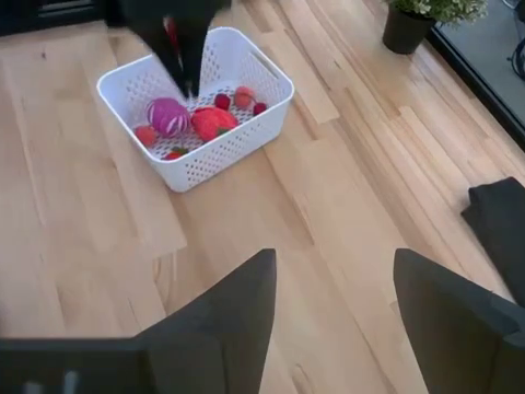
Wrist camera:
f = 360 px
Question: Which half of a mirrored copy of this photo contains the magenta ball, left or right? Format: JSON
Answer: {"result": "right"}

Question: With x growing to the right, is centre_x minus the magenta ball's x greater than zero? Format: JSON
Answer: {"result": "yes"}

